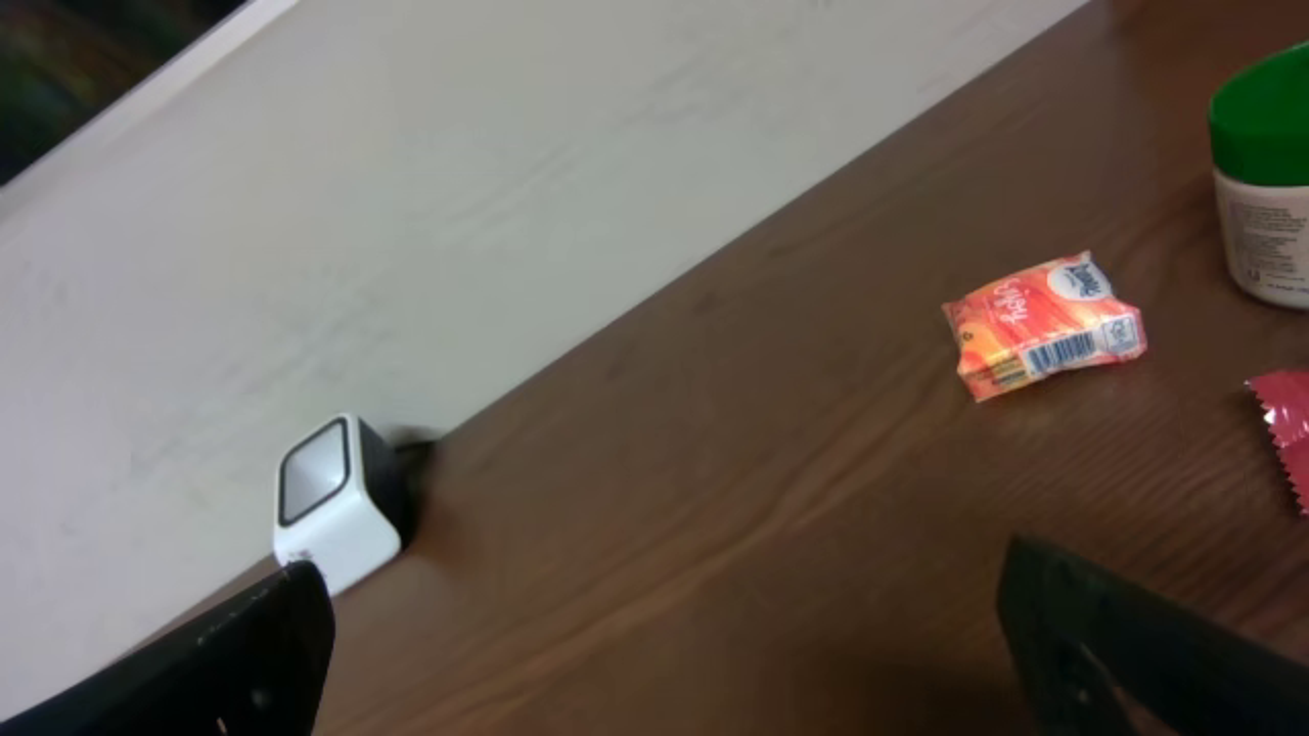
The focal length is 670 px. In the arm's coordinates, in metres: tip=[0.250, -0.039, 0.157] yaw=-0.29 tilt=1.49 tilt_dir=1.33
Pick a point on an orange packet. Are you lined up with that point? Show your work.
Orange packet: pixel (1044, 324)
Spot straight below the gripper: below the image
Offset right in the image ≈ 0.120 m
Offset up in the image ≈ 0.198 m
Image right, in the arm's axes = (cos(yaw), sin(yaw)) = (cos(-0.29), sin(-0.29)) = (0.958, -0.286)
Image up, in the arm's axes = (-sin(yaw), cos(yaw)) = (0.286, 0.958)
Move = offset right × image right + offset up × image up = 0.120 × (0.958, -0.286) + 0.198 × (0.286, 0.958) = (0.172, 0.155) m
New position = tip + move = (0.250, -0.039) + (0.172, 0.155) = (0.422, 0.116) m
Distance to move = √(0.172² + 0.155²) = 0.232 m
Lined up (within 0.02 m)? 0.232 ≥ 0.02, so no
